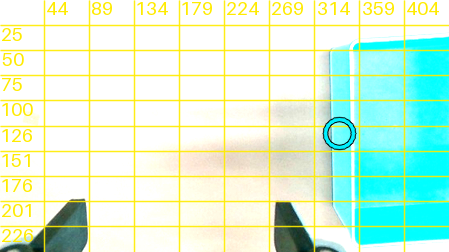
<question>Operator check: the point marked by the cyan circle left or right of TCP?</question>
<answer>right</answer>
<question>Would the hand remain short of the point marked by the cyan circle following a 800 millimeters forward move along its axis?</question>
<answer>no</answer>
